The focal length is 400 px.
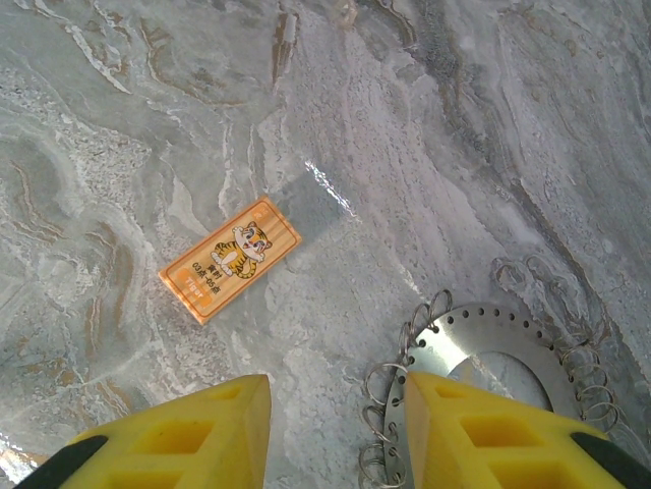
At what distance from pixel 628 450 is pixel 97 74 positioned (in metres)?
0.37

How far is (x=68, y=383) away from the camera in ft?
0.52

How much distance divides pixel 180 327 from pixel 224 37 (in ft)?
0.51

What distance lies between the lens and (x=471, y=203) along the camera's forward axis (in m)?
0.25

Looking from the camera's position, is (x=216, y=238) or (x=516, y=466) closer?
(x=516, y=466)

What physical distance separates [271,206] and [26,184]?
10.5 cm

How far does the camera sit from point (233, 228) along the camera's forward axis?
181 mm

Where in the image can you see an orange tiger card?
(229, 258)

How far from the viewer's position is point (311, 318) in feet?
0.65

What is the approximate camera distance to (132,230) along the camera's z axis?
0.590 ft

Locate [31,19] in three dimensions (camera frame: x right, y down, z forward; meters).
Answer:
(-0.140, -0.105, 0.185)

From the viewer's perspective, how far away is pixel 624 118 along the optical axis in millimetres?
327

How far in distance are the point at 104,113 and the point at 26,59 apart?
0.04m

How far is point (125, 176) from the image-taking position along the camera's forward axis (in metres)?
0.18

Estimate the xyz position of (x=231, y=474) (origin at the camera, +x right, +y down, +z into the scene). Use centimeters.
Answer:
(-1.6, 3.6, 6.3)

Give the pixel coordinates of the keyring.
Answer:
(453,351)

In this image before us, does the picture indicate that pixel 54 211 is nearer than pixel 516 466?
No

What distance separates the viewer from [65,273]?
0.17m

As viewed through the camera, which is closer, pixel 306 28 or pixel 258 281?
pixel 258 281
